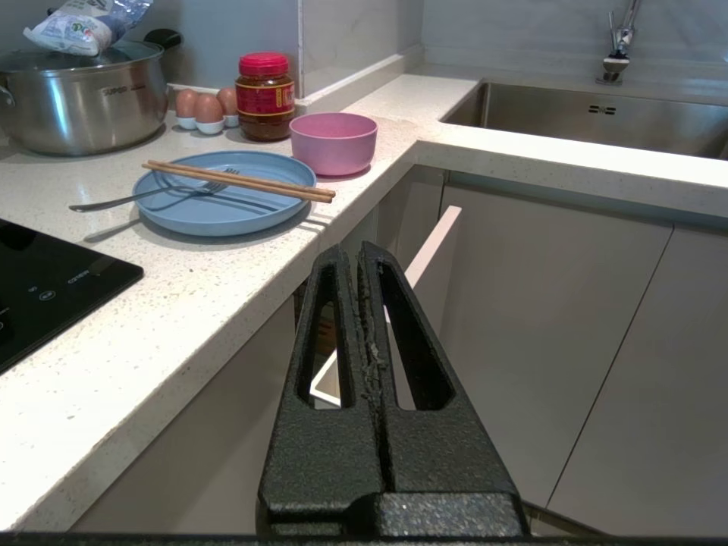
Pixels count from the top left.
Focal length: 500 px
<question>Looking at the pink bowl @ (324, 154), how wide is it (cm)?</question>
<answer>Around 10.4 centimetres, I'd say.</answer>
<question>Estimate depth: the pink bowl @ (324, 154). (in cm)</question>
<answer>Depth: 60.5 centimetres.</answer>
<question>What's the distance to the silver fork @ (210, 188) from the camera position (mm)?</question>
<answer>Around 576 millimetres.</answer>
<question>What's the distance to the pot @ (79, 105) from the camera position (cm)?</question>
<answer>63.3 centimetres from the camera.</answer>
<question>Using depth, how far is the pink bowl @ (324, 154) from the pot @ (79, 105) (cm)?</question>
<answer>Estimated: 32.3 centimetres.</answer>
